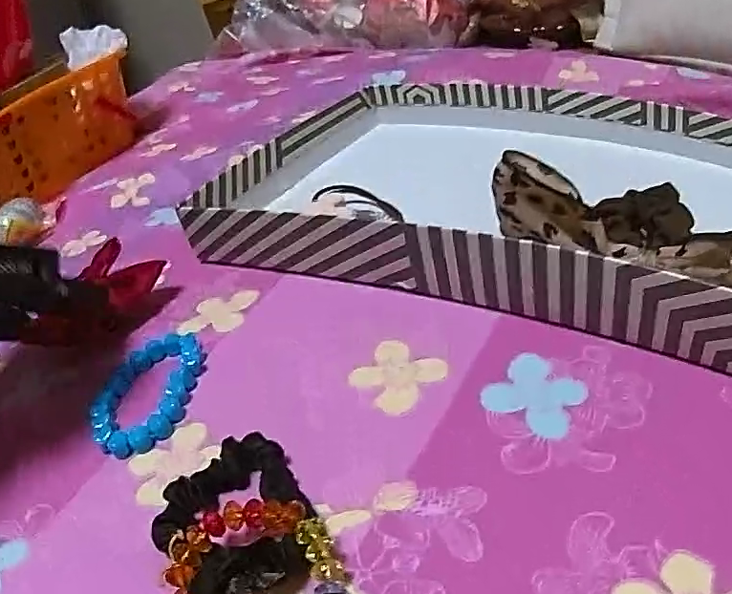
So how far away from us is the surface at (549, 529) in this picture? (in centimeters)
15.8 cm
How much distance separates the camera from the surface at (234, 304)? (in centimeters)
29.4 cm
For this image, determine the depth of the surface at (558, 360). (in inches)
8.6 in
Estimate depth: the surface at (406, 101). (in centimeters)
46.2 cm
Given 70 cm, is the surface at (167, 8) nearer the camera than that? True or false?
False
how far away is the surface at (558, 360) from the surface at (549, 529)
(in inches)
3.0 in
